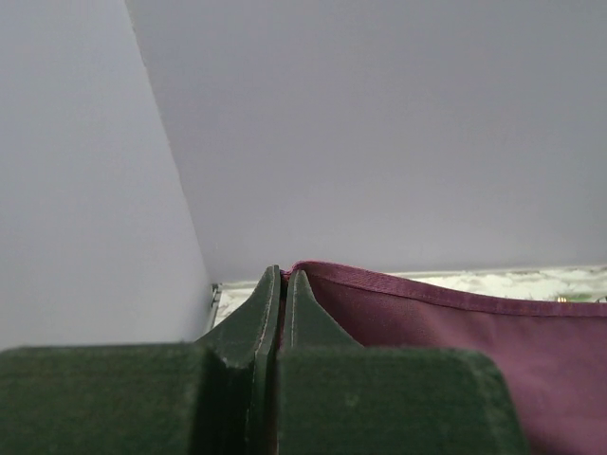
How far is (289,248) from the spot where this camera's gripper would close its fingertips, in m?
0.72

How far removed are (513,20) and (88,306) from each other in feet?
2.48

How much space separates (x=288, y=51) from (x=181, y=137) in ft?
0.86

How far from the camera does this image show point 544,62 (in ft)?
2.07

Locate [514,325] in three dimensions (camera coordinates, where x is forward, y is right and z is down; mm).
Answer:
(245, 139, 62)

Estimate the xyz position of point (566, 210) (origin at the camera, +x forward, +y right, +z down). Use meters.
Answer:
(0.801, 0.568, -0.046)

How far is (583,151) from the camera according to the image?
721 millimetres

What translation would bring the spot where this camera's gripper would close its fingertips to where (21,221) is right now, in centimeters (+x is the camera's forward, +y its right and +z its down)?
(20.8, -27.0, -2.9)

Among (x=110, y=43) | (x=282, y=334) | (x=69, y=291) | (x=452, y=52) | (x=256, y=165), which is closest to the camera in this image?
(x=282, y=334)

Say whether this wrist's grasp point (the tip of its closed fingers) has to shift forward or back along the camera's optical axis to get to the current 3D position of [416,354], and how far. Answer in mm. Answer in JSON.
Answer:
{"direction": "back", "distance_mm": 116}

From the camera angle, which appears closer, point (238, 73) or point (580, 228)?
point (238, 73)

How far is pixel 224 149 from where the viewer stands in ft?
2.39

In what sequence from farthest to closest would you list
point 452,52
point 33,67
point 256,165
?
point 256,165
point 452,52
point 33,67

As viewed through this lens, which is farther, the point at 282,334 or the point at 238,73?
the point at 238,73

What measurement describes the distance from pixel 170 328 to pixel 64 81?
1.430ft

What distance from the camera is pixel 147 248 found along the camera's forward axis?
0.61 meters

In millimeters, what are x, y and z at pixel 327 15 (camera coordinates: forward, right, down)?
(595, 35, -350)

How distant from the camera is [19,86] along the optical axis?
0.36 metres

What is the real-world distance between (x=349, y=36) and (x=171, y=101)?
336 millimetres

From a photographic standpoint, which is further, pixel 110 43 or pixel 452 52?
pixel 452 52

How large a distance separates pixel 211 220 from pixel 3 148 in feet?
1.63

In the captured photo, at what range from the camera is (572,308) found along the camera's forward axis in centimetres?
24.5

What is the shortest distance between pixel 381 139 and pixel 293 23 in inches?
10.20

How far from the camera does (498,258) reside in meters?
0.88

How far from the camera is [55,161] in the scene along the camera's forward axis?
406 mm

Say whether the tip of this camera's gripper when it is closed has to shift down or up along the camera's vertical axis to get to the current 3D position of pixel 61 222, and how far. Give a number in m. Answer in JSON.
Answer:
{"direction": "up", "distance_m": 0.030}

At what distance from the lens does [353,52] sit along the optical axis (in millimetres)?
626
